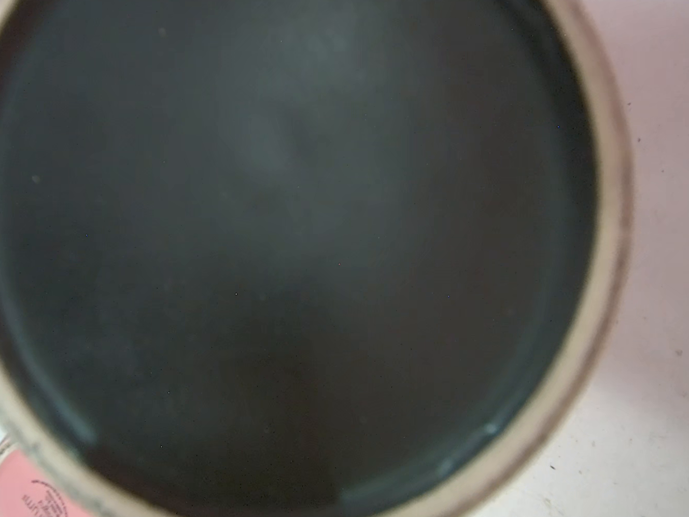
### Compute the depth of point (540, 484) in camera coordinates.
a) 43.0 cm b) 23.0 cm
b

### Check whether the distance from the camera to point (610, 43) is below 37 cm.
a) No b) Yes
b

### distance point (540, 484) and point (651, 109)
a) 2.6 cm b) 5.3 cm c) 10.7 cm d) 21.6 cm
d

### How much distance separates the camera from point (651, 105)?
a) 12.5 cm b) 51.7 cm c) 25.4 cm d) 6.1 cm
c

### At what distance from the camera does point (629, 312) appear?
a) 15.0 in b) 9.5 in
b

